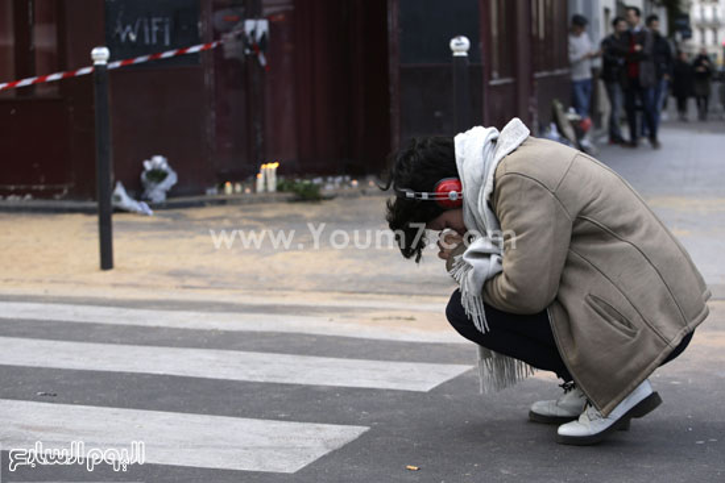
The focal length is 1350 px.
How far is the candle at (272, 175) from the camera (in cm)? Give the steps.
Endpoints: (273, 162), (270, 192)
Actual span ≈ 30.1 cm
Span in the image = √((273 − 270)² + (192 − 162)²) = 30 px
Depth = focal length × actual span ÷ span in the image = 1350 × 30.1 ÷ 30 = 1354.5 cm
